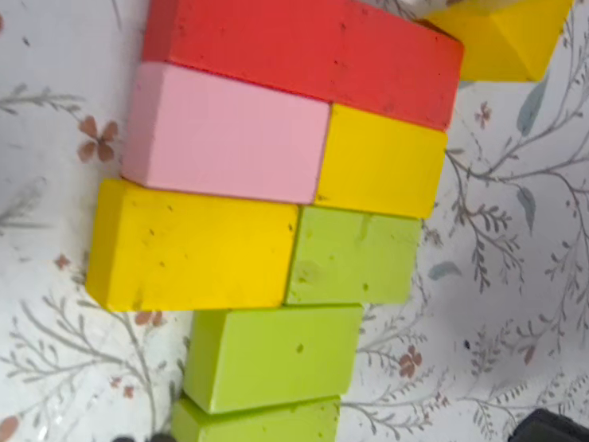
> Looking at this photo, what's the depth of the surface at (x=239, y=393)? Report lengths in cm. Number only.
16.9
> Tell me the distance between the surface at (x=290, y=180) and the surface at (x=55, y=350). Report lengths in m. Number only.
0.081
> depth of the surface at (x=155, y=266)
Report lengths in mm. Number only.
138
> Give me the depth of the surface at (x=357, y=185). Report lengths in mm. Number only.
185
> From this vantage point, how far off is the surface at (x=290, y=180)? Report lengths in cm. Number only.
16.4
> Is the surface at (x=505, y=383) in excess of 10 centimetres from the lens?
yes
